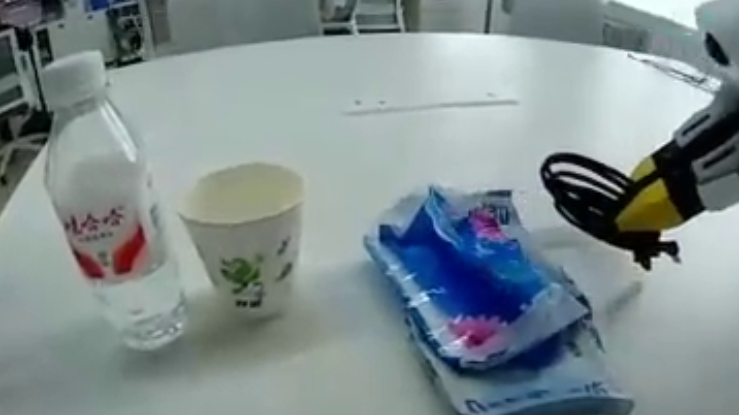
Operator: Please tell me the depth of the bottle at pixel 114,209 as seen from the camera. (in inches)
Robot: 7.6 in
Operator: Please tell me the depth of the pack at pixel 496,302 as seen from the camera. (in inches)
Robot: 9.6 in
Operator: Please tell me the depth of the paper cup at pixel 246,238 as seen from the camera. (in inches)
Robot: 9.0 in
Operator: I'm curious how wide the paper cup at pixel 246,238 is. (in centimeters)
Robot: 6.2 cm
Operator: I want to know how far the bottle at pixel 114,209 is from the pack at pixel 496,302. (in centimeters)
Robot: 21.4 cm
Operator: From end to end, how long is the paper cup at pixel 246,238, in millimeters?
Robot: 88 mm
